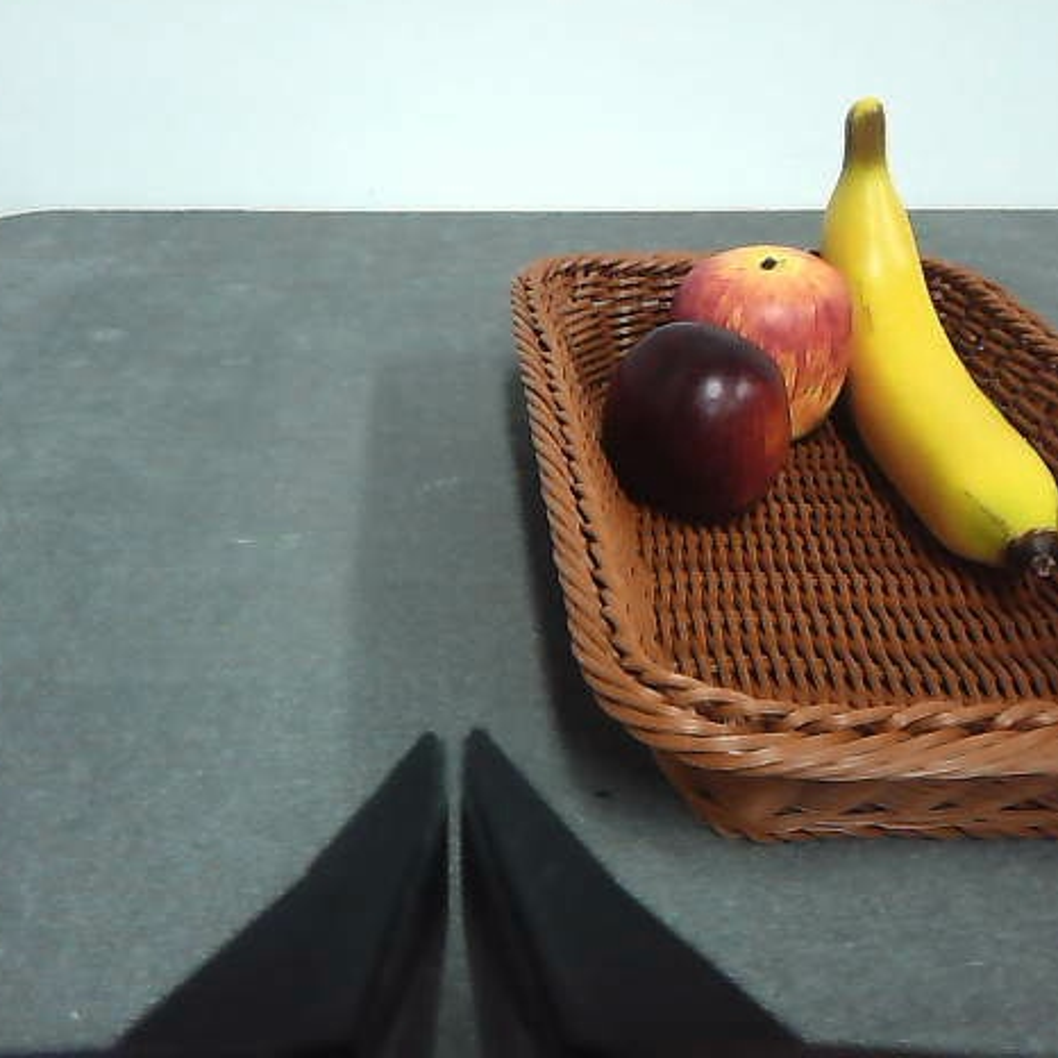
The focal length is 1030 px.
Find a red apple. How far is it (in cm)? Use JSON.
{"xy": [770, 323], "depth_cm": 36.7}
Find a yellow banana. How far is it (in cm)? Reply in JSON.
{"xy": [929, 389], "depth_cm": 36.2}
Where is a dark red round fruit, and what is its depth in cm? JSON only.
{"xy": [698, 418], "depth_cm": 33.2}
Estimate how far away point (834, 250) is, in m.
0.41
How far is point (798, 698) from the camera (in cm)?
28.9
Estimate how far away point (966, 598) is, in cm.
32.6
